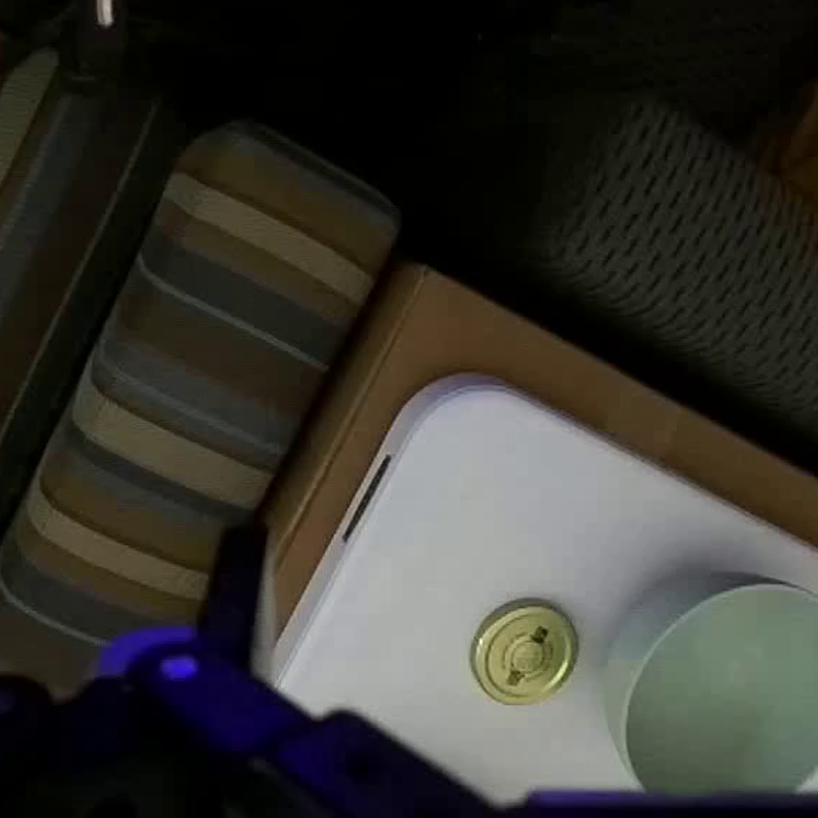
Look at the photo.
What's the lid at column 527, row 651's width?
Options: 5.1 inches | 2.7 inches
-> 2.7 inches
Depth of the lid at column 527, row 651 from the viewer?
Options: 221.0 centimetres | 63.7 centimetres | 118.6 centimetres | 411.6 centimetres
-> 63.7 centimetres
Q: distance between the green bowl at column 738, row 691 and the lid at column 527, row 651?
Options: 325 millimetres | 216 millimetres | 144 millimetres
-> 144 millimetres
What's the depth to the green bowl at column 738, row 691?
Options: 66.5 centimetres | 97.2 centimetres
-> 66.5 centimetres
